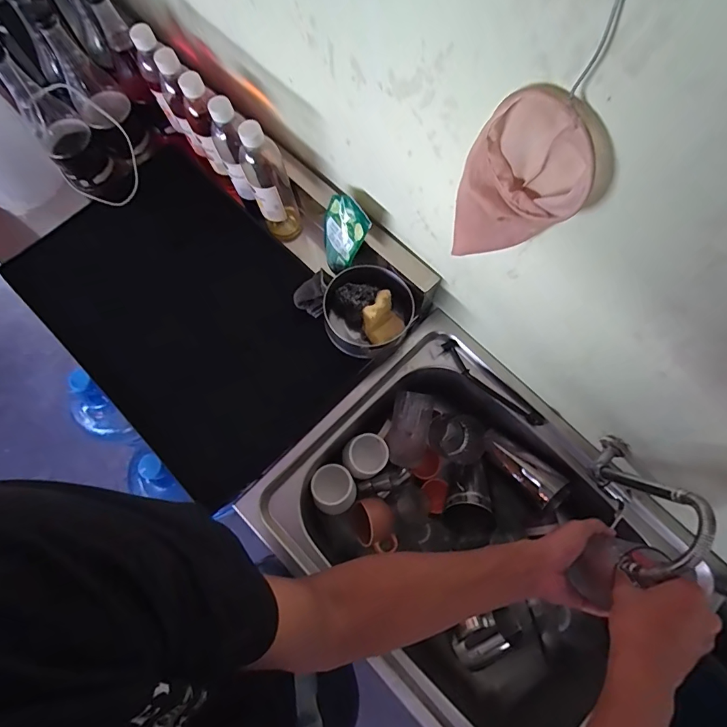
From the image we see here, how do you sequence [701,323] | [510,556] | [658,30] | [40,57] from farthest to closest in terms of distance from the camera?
[40,57] > [510,556] > [701,323] > [658,30]

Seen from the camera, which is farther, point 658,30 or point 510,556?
point 510,556

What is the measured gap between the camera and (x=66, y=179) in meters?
0.78

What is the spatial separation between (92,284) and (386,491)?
2.096ft

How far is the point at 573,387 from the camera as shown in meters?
0.64

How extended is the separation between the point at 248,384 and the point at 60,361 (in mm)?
1277

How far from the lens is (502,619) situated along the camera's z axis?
2.252 ft

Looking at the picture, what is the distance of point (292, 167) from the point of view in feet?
2.47

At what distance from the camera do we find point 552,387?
0.69 metres

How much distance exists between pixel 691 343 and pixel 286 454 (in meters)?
0.55

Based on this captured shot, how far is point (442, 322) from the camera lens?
0.77m

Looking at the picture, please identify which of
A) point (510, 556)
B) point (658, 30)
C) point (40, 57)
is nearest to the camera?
point (658, 30)

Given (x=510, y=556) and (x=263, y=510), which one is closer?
(x=510, y=556)

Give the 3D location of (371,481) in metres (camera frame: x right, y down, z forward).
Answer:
(0.015, 0.215, 0.791)

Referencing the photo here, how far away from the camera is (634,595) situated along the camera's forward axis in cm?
43.2

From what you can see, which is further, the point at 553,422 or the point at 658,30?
the point at 553,422

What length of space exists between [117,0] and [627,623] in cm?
109.1

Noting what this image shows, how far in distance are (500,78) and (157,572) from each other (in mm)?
424

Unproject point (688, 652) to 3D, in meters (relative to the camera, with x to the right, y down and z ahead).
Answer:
(0.292, 0.260, 0.391)

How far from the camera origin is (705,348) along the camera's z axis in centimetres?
40.3

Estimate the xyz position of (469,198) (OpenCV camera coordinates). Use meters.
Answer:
(0.109, -0.170, 0.449)

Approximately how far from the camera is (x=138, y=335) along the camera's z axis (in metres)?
0.78

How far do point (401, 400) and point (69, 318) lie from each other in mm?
606
